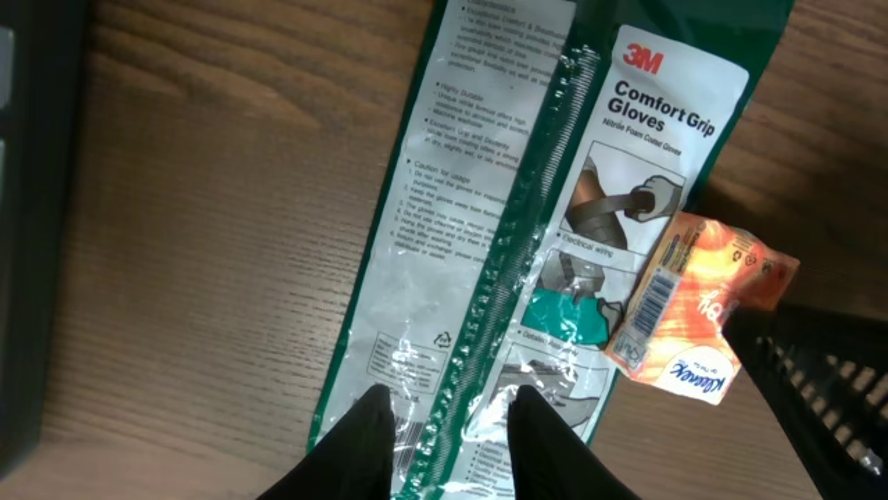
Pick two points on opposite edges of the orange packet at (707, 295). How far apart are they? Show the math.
Physical size: about 7.3 cm
Edges: (659, 387), (741, 231)
Apparent size = sqrt((741 - 659)^2 + (387 - 231)^2) = 176 px
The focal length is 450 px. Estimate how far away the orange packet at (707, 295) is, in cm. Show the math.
Depth = focal length * physical size / apparent size = 450 * 7.3 / 176 = 18.7 cm
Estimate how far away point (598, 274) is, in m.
0.196
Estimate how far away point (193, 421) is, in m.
0.231
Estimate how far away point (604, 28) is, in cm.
17.8
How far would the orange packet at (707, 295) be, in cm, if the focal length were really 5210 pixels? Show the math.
Depth = focal length * physical size / apparent size = 5210 * 7.3 / 176 = 216.1 cm
